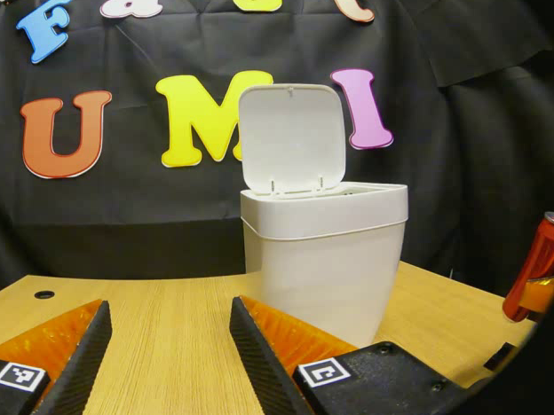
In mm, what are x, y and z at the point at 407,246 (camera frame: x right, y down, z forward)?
(443, 145, 866)

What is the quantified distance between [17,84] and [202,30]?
1.929ft

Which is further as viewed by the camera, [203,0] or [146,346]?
[203,0]

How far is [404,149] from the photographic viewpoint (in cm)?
86.1

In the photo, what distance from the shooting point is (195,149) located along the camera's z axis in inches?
25.91

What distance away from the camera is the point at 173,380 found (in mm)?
286

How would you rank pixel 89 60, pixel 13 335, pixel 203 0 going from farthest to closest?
pixel 203 0 > pixel 89 60 > pixel 13 335

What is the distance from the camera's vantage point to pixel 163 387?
0.889 ft

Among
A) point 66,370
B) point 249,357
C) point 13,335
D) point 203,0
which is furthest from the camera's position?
point 203,0

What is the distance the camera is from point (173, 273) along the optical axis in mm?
645

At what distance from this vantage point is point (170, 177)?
635 mm

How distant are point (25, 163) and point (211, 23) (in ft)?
2.361

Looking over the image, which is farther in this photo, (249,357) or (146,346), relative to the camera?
(146,346)

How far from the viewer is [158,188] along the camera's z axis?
24.63 inches

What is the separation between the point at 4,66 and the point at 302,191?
0.892m

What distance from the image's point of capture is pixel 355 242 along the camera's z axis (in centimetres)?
28.5

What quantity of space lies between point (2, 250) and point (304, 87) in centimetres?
85.1

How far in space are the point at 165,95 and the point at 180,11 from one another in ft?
1.163

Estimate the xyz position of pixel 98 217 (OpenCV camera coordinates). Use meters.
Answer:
(-0.418, 0.035, 0.578)

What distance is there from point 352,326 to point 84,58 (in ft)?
3.002

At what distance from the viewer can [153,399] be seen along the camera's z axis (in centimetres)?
24.3

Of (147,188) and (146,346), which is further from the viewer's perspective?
(147,188)

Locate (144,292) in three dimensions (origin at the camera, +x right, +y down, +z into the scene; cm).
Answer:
(-26.9, 21.5, 53.6)
